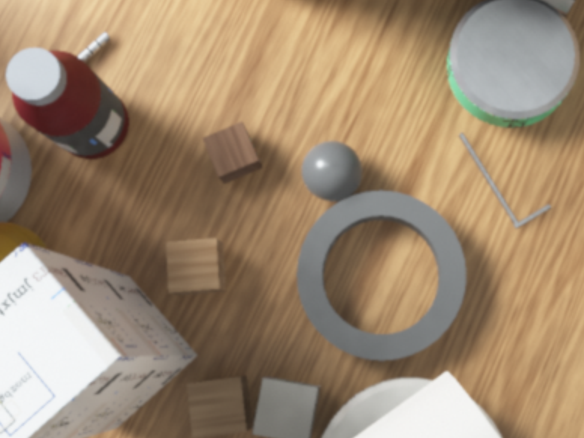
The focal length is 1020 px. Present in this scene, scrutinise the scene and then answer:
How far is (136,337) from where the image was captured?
53.7 centimetres

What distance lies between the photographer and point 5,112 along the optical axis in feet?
2.328

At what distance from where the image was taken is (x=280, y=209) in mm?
687

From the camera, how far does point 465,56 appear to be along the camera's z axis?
0.656 m

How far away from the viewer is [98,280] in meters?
0.573

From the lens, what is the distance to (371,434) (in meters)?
0.524

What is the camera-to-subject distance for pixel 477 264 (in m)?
0.673

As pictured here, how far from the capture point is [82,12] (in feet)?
2.346
